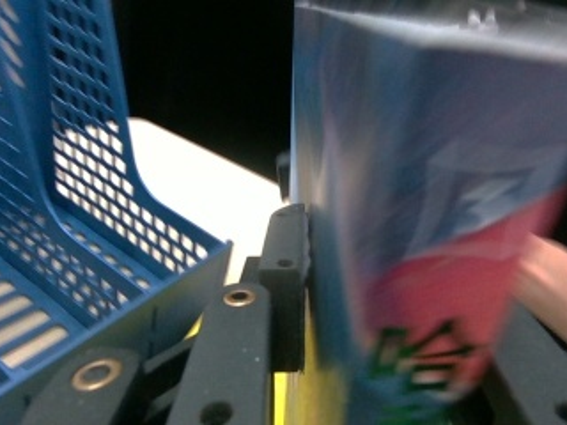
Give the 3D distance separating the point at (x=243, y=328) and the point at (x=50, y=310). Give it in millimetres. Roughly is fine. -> 327
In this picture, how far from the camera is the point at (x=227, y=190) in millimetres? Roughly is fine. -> 591
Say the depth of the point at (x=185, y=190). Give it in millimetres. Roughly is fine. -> 559
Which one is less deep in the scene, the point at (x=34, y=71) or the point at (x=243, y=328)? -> point at (x=243, y=328)
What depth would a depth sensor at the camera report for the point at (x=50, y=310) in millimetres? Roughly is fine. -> 331
